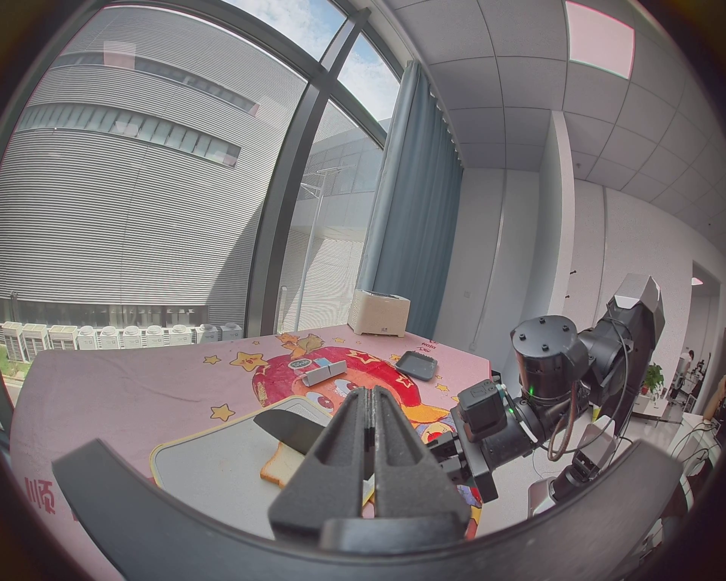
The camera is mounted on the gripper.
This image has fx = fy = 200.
[request] In this picture, how far from the camera is the small dark tray near (x=417, y=364)?
A: 0.4 metres
B: 0.6 metres
[reply] B
[request] Range to the surface at (x=490, y=166)?
A: 2.4 metres
B: 5.0 metres
[reply] A
[request] Tell me which of the surface at (x=515, y=299) and the surface at (x=496, y=136) sits nearer to the lens.
A: the surface at (x=496, y=136)
B: the surface at (x=515, y=299)
[reply] A
[request] Which is nearer to the camera, would you say: the surface at (x=494, y=263) or the surface at (x=286, y=276)?
A: the surface at (x=494, y=263)
B: the surface at (x=286, y=276)
[reply] B
[request] Is the surface at (x=425, y=204) or the surface at (x=421, y=326) the nearer one?
A: the surface at (x=421, y=326)
B: the surface at (x=425, y=204)
[reply] B
[request] Give me the direct distance from the surface at (x=515, y=299) to the small dark tray near (x=417, y=364).
A: 11.9 metres
B: 5.6 metres
C: 1.2 metres
D: 2.6 metres
[reply] D
